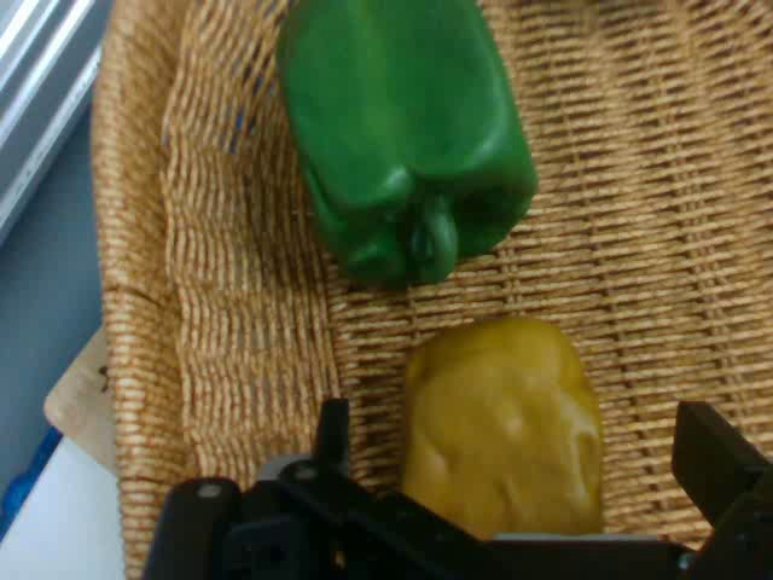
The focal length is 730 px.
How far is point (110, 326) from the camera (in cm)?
18.1
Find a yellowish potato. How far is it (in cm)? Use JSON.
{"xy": [505, 422], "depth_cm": 18.5}
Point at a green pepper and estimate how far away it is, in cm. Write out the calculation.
Position in the image: (406, 132)
Endpoints: (298, 161), (513, 99)
Apparent size = √((513 − 298)² + (161 − 99)²) = 224 px
Physical size ≈ 5.8 cm
Distance from the camera = focal length × physical size ÷ apparent size = 730 × 5.8 ÷ 224 = 18.9 cm
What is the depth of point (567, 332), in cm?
23.5
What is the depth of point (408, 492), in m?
0.19
